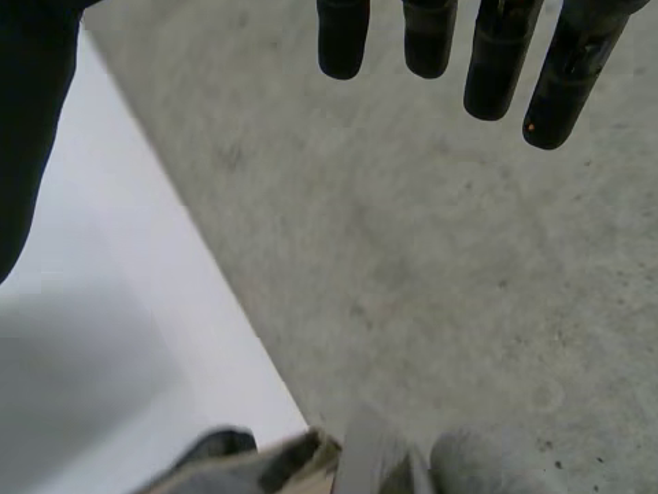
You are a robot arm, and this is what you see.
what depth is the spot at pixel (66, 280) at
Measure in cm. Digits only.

32.6

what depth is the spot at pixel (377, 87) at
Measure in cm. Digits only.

53.5

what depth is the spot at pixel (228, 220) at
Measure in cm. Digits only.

56.9

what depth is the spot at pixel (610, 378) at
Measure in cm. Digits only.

52.0

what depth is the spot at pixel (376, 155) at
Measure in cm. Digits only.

54.0

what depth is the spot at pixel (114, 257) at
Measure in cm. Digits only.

39.2

